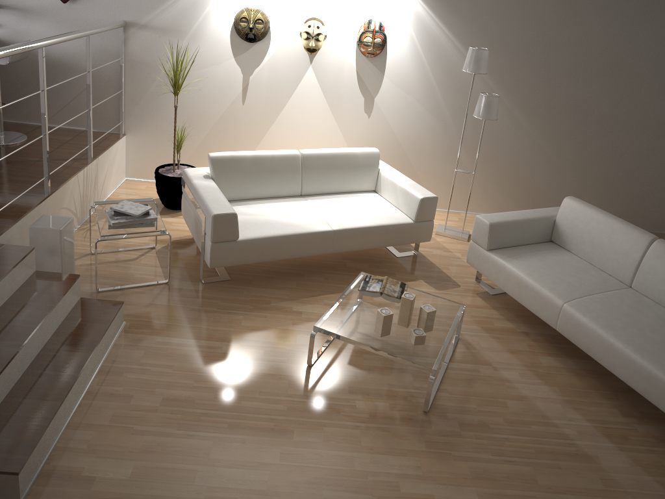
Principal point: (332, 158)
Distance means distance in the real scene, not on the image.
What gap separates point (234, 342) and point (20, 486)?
1.29 meters

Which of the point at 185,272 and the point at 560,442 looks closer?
the point at 560,442

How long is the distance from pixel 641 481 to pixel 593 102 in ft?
11.5

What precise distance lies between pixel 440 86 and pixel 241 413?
3.46m

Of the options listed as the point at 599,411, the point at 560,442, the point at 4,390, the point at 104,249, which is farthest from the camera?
the point at 104,249

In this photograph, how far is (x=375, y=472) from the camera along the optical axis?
2.56 meters

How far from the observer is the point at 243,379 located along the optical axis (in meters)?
3.03

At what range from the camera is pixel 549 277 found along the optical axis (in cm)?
369

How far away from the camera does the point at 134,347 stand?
3.17 meters

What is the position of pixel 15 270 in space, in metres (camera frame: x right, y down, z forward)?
(-1.68, 0.60, 3.03)

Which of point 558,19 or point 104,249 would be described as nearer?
point 104,249

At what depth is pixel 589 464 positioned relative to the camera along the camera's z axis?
108 inches

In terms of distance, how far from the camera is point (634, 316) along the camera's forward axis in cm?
333

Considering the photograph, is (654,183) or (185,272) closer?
(185,272)

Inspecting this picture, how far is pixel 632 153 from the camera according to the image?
5.51 metres

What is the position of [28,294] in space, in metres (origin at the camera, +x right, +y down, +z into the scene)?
(-1.62, 0.72, 3.03)

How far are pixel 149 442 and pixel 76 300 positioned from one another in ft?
3.44

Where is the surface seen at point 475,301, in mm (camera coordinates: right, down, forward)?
(1021, 1021, 4072)

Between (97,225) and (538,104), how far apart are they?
4028mm

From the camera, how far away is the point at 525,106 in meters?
5.35

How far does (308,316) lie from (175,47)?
2808 mm

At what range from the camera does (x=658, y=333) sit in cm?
318

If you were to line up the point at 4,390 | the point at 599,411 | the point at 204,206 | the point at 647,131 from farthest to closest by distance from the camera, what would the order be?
the point at 647,131 → the point at 204,206 → the point at 599,411 → the point at 4,390
